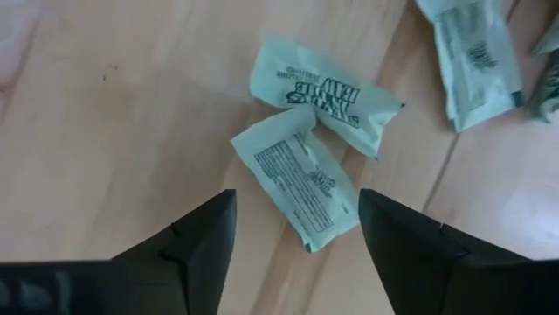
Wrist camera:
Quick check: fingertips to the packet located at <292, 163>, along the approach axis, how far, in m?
0.010 metres
